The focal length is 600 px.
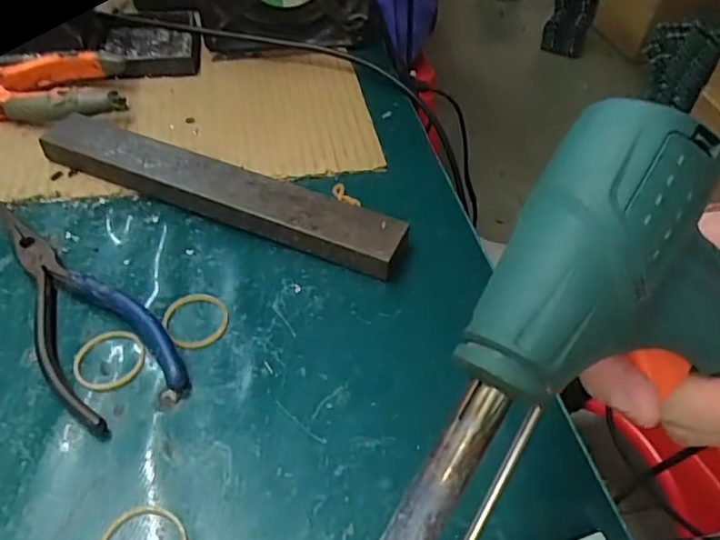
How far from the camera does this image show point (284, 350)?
266mm

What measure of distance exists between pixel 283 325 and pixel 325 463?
70 millimetres

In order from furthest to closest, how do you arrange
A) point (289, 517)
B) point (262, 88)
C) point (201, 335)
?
point (262, 88) → point (201, 335) → point (289, 517)

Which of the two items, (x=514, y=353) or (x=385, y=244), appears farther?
(x=385, y=244)

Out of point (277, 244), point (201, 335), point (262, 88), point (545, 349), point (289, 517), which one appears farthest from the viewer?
point (262, 88)

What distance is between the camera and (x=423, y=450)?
0.24 metres

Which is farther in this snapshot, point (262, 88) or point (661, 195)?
point (262, 88)

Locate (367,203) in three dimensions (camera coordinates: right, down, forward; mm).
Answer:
(4, -37, 334)

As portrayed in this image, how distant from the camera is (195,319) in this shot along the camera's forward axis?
27.7cm

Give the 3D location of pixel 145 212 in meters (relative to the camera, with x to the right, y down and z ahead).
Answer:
(-0.117, -0.031, 0.327)

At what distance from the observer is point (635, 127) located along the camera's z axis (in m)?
0.16

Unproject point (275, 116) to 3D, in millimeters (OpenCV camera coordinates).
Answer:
(-53, -96, 378)

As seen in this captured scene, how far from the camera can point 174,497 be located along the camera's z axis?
0.724ft

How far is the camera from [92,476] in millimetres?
226

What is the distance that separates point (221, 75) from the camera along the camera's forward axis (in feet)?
1.38

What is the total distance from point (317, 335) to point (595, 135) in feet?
0.50

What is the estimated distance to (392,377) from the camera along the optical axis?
0.26m

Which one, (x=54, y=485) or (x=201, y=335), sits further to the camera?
(x=201, y=335)

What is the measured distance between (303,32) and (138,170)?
18.4cm

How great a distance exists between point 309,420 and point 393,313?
6.7 cm

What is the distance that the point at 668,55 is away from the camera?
5.979ft

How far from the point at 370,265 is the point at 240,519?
0.13 meters

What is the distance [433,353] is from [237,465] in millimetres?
96
